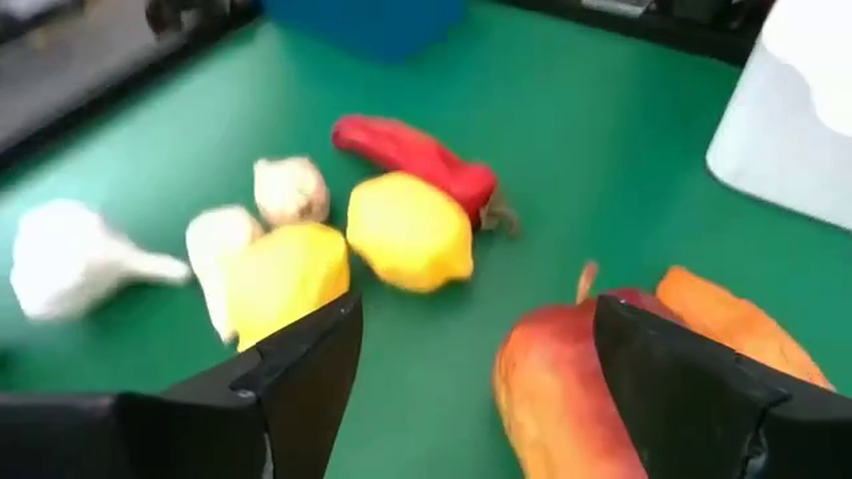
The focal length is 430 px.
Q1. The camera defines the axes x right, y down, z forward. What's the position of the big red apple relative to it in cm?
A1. 4.0, 4.6, 13.2

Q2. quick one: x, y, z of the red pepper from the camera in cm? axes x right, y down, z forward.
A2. -0.9, -5.1, 24.8

